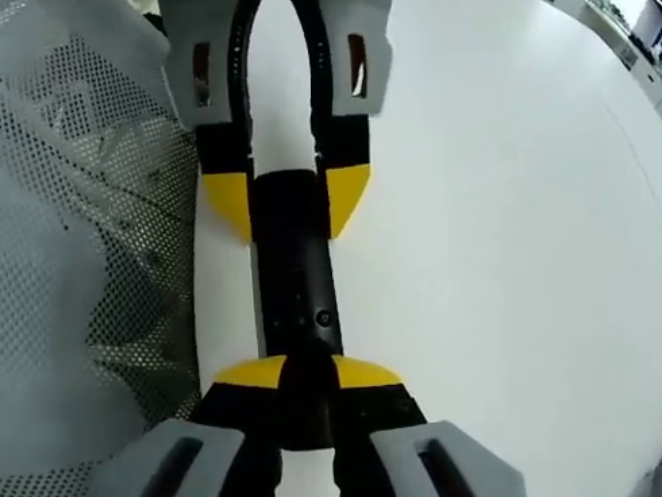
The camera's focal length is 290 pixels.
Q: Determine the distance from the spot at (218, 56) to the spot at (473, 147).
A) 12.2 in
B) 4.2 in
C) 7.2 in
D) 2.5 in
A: C)
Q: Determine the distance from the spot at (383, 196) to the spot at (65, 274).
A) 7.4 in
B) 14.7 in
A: A)
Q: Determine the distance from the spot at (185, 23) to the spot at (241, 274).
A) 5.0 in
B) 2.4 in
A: A)
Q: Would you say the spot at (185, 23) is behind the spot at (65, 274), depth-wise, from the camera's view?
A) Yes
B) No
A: B)
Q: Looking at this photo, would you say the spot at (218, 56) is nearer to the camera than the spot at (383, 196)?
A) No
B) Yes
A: B)
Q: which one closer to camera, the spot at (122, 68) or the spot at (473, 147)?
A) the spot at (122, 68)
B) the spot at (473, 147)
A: A)
